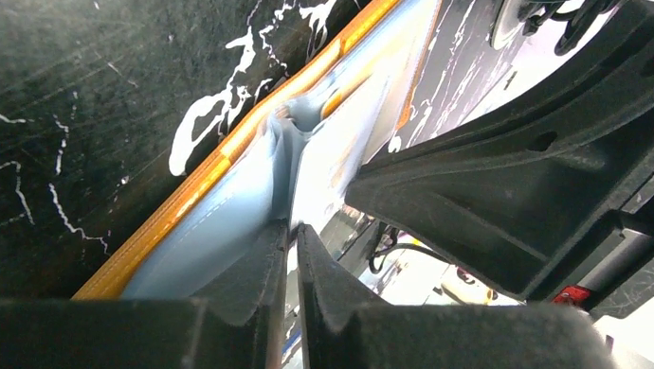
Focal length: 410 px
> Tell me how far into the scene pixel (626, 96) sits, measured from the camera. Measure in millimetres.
Approx. 117mm.
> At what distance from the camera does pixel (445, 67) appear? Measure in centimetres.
Approx. 25.3cm.
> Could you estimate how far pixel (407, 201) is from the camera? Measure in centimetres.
Approx. 17.1cm.
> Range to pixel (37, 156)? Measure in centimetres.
Approx. 5.9cm.
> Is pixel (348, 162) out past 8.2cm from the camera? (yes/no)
Yes.
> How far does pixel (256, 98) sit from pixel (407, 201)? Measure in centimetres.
Approx. 9.1cm.
